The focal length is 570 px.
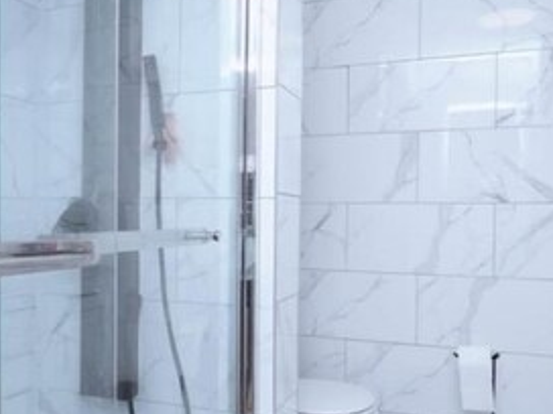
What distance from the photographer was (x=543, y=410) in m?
1.95

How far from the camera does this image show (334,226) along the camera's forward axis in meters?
2.24

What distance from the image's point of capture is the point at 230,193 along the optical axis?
1.41 meters

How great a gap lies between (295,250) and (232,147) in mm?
352

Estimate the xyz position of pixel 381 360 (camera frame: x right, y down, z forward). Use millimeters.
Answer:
(405, 595, 2155)

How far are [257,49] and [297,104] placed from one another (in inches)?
8.2

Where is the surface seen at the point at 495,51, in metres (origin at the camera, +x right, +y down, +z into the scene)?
(0.78, -0.55, 2.05)

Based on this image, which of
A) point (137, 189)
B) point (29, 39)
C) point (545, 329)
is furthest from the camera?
point (545, 329)

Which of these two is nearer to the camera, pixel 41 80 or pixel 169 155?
pixel 41 80

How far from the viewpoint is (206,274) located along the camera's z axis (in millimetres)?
1366

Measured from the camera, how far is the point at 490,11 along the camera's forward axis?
6.75 ft

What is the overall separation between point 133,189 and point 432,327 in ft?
4.54

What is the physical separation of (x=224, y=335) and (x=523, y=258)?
1.17 m

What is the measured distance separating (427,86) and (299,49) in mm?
716

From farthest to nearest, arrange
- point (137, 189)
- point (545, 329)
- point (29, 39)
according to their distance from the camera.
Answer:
1. point (545, 329)
2. point (137, 189)
3. point (29, 39)

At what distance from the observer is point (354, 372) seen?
219 cm

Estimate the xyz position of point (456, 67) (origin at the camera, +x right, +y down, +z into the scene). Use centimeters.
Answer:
(66, -50, 210)

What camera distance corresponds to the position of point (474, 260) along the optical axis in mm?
2046

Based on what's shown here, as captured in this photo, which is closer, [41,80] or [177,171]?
[41,80]

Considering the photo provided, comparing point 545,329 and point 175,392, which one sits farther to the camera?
point 545,329

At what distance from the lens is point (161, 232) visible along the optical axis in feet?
3.95

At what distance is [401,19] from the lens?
2179 millimetres

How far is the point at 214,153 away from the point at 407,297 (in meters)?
1.10
